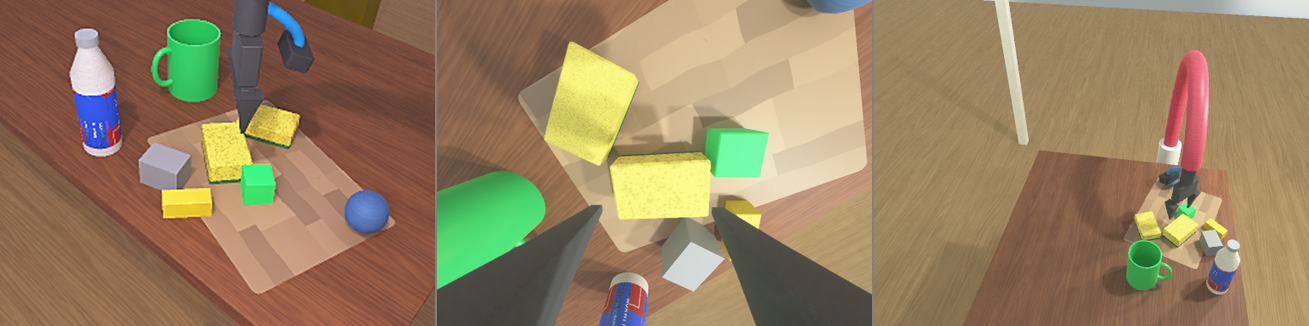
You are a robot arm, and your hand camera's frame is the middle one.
The lateral and vertical move bringing the gripper in line with the mug located at <483, 221> is 15.7cm to the left and 3.4cm down.
In camera coordinates, the sponge located at <661, 185> has a depth of 15.4cm.
For the fingers to line up with the sponge located at <661, 185>, the hand should shift 0.4cm to the right.
